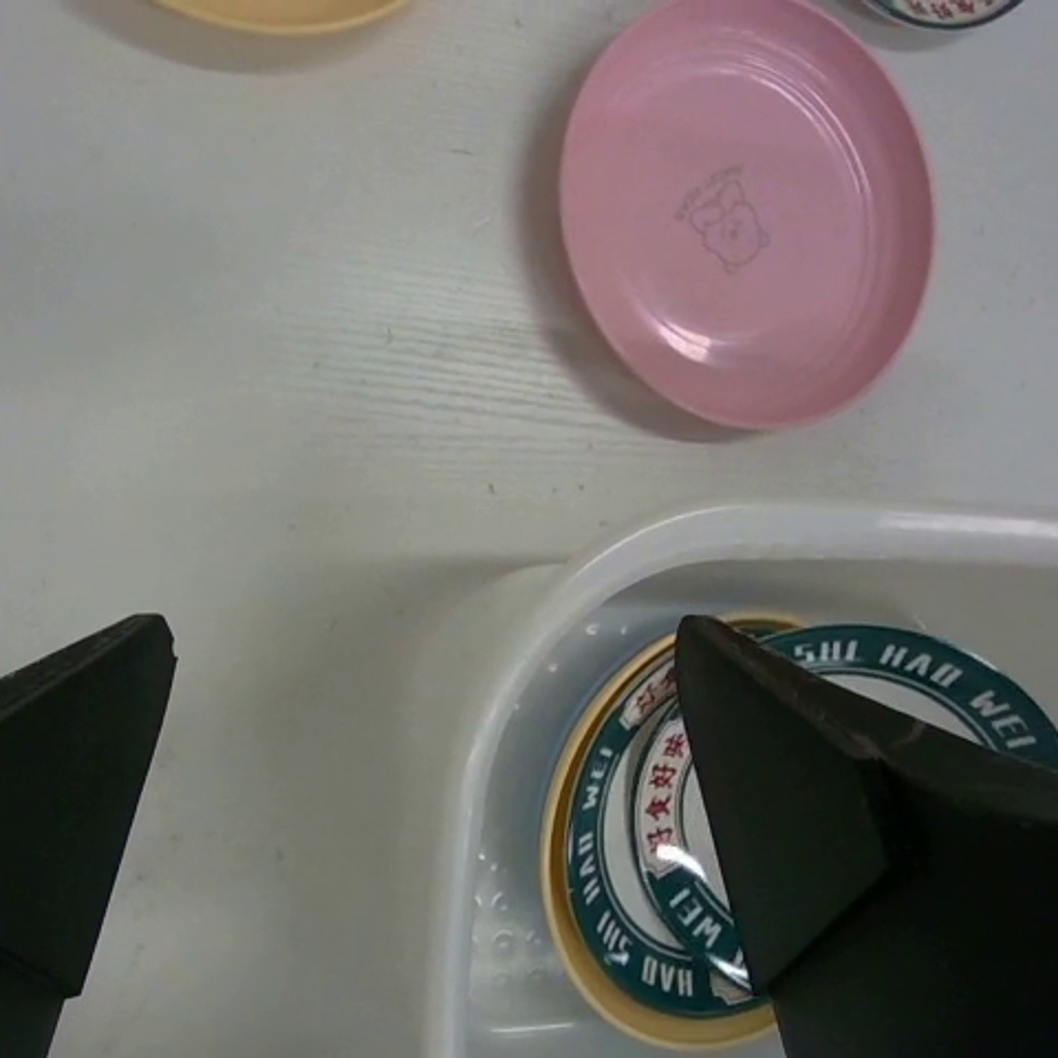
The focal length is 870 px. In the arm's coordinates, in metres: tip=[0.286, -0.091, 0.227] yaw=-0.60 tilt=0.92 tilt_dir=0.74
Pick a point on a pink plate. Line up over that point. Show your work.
Pink plate: at (750, 192)
Where the gripper would land: (307, 580)
Offset right in the picture ≈ 0.210 m
Offset up in the picture ≈ 0.181 m
Picture right, in the arm's axes = (cos(yaw), sin(yaw)) = (cos(-0.60), sin(-0.60)) = (0.825, -0.565)
Picture up, in the arm's axes = (-sin(yaw), cos(yaw)) = (0.565, 0.825)
Move = offset right × picture right + offset up × picture up = 0.210 × (0.825, -0.565) + 0.181 × (0.565, 0.825) = (0.276, 0.031) m
New position = tip + move = (0.286, -0.091) + (0.276, 0.031) = (0.562, -0.060) m
Length of the move = √(0.276² + 0.031²) = 0.278 m
Already lined up (within 0.02 m)? 0.278 ≥ 0.02, so no
